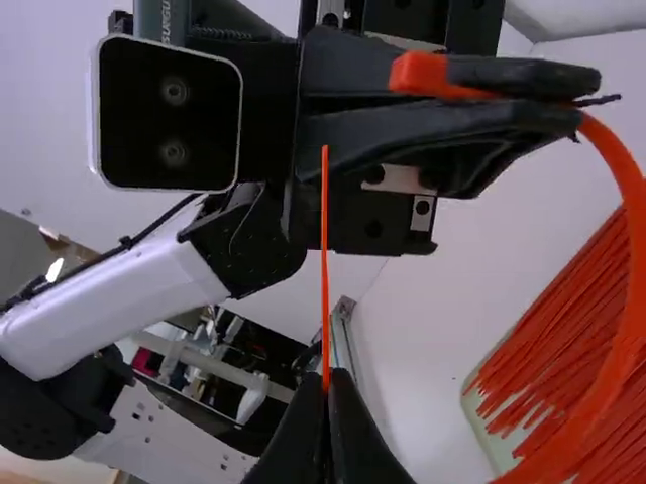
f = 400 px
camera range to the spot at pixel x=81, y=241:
0.788m
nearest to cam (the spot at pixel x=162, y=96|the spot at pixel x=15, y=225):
the spot at pixel x=162, y=96
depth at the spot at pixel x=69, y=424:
0.303m
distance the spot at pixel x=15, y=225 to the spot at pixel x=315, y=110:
3.097m
